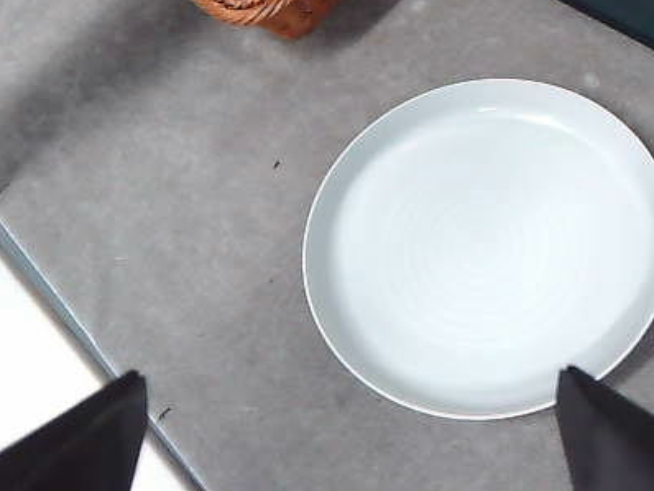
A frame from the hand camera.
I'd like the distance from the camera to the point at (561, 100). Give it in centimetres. About 38.8cm from the camera.
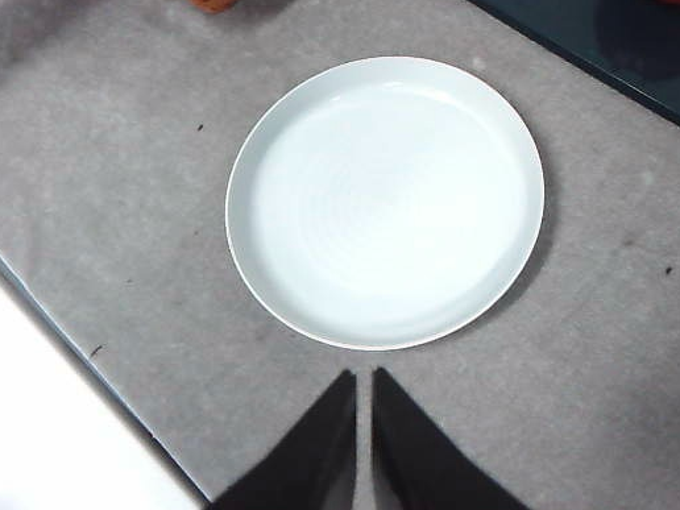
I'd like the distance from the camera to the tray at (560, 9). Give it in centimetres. About 37.3cm from the camera.
